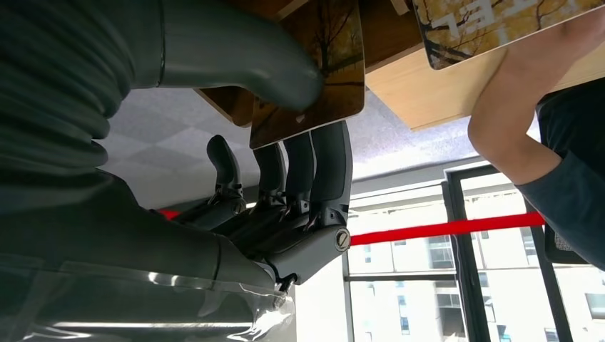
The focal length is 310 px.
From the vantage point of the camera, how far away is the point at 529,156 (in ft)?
1.426

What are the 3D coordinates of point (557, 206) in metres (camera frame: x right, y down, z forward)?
(0.375, 0.046, 0.446)

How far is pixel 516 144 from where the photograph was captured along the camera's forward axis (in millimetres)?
424

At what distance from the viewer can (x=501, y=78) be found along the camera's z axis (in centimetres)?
34.0

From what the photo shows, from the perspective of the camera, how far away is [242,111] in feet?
0.487

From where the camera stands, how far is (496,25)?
0.265 ft

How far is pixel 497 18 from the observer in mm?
80

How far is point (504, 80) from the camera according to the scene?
335 millimetres

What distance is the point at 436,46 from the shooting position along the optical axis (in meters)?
0.090

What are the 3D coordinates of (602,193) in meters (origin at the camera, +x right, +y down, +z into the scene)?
(0.418, 0.025, 0.423)

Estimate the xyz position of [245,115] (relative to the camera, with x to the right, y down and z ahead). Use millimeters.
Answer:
(-27, -29, 148)

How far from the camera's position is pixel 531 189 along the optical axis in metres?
0.461
